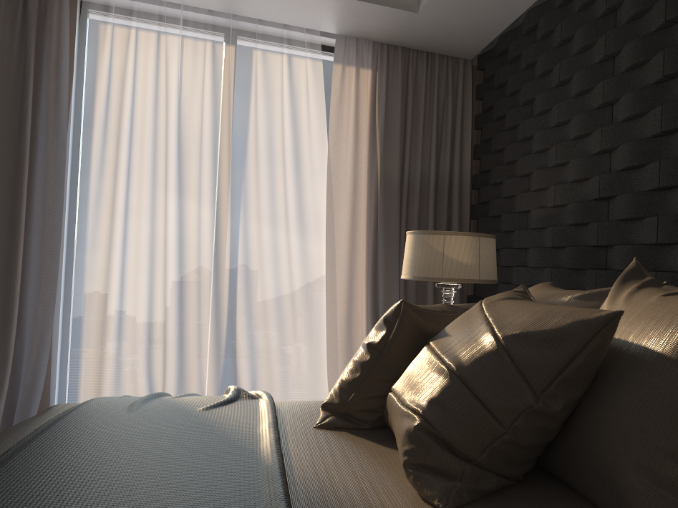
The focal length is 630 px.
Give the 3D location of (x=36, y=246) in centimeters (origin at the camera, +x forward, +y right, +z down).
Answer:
(344, -155, -4)

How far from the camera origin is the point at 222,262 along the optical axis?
3756 mm

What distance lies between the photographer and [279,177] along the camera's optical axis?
3871 mm

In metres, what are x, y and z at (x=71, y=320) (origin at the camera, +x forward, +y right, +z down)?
(3.57, -1.43, 0.36)

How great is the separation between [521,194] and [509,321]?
2142 mm

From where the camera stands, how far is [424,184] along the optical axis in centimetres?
419

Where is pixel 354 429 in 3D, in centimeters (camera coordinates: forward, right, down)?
(175, 4, 48)

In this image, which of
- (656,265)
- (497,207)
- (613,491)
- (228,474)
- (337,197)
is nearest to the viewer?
(613,491)

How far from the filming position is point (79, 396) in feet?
11.7

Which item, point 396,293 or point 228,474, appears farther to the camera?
point 396,293

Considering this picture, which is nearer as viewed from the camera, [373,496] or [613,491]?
[613,491]

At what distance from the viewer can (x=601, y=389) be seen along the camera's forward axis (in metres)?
1.22

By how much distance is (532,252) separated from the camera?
3.14m

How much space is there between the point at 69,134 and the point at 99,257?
2.23ft

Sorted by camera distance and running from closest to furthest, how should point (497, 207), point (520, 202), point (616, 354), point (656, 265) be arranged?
1. point (616, 354)
2. point (656, 265)
3. point (520, 202)
4. point (497, 207)

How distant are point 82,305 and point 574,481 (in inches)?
117

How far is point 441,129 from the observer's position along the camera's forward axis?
13.7 feet

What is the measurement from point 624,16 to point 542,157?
869mm

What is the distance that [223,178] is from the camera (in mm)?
3757

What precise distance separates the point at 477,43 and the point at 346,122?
0.97 m

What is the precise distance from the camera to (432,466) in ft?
4.07

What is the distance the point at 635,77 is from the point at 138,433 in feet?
7.02

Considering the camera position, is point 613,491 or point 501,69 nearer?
point 613,491
